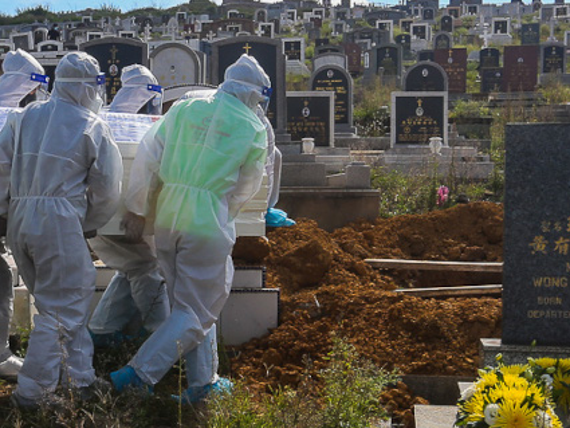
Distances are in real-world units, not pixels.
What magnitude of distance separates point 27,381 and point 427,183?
8.42 metres

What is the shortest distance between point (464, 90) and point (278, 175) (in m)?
23.4

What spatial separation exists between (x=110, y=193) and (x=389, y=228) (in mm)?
4895

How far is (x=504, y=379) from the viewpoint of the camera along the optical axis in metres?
4.05

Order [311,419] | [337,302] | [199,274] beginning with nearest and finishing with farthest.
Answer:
1. [311,419]
2. [199,274]
3. [337,302]

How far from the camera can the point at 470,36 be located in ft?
139

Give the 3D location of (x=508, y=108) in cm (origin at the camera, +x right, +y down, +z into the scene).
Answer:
(503, -238, 1939)

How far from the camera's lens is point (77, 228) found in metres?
5.06

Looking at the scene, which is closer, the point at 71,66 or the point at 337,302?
the point at 71,66

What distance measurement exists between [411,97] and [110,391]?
43.3 feet

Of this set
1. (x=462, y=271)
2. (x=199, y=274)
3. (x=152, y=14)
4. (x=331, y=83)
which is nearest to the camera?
(x=199, y=274)

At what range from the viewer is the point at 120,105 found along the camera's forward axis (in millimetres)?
7737

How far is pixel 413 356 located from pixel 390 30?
35955mm

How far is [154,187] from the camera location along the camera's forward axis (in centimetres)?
550

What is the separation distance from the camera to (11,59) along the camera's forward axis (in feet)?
23.1

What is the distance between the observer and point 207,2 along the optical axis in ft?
181

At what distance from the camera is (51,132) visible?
500cm

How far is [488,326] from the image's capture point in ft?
21.1

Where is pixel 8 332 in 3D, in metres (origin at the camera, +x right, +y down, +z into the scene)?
(-1.86, 0.79, 6.02)

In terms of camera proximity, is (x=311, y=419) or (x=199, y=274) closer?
(x=311, y=419)

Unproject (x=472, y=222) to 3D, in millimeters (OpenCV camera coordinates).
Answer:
(2066, 85, 9563)

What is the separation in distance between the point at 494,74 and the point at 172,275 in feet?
83.4

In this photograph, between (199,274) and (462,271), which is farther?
(462,271)
